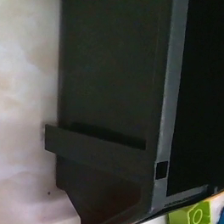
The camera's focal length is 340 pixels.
Input: Tell me the distance from the viewpoint to point <87, 141>. No need to be exact.
Output: Depth: 153 millimetres.
Input: Compare the depth of point <7, 152> and point <128, 12>; which is closer to the camera?
Output: Point <128, 12> is the nearer one.
Input: How far away from the viewer does point <119, 117> sit? No need to be exact.
Output: That's 147 millimetres.
